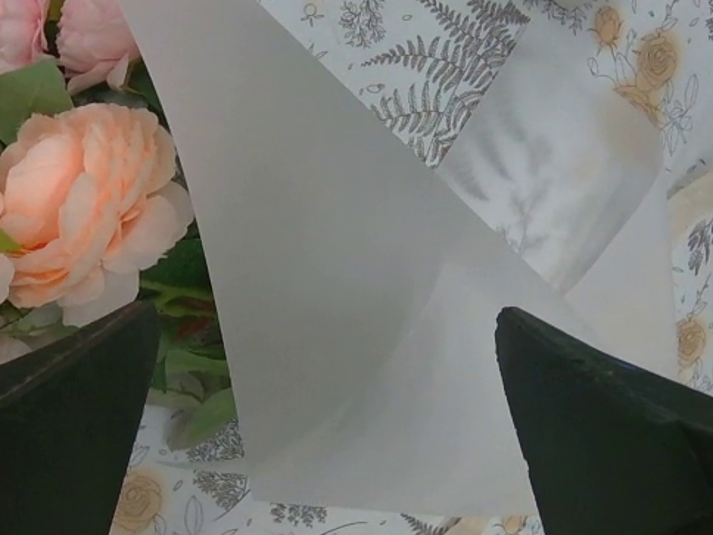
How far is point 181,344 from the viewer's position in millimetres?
237

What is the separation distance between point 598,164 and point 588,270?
61mm

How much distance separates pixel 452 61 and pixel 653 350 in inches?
8.35

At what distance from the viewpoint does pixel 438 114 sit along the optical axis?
298 millimetres

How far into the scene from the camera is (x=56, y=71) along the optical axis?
0.19 m

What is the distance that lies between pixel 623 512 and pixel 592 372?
0.02m

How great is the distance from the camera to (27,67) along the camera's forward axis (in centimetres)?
19.0

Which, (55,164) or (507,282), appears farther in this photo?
(507,282)

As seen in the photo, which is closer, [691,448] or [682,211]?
[691,448]

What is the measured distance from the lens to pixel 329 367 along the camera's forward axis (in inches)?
7.01

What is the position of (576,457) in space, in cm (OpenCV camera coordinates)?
(3.9, 3.3, 10.4)

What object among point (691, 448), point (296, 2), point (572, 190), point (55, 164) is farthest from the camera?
point (572, 190)

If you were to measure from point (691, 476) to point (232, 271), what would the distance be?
0.386 feet

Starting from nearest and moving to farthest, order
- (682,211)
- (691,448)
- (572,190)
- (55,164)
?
1. (691,448)
2. (55,164)
3. (572,190)
4. (682,211)

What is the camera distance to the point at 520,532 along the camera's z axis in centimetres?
34.5

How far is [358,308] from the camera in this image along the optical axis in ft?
0.58

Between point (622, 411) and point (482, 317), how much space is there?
0.369ft

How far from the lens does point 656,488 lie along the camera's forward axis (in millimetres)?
79

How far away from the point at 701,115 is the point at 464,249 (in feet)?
0.81

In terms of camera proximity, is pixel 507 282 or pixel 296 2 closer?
pixel 507 282

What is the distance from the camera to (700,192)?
356 millimetres

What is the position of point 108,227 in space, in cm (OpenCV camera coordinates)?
(-7.9, -1.3, 17.9)

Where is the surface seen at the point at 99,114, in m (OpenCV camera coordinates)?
(-0.083, -0.049, 0.181)
